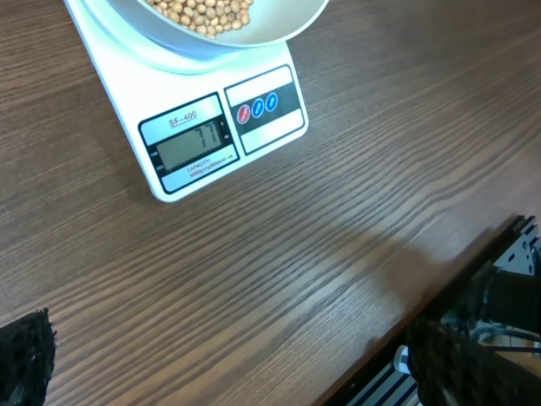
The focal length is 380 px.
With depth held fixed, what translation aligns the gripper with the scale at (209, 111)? left: 1 in / up: 0 in
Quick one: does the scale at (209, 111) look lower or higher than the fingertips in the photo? higher
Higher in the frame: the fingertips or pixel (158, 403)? the fingertips
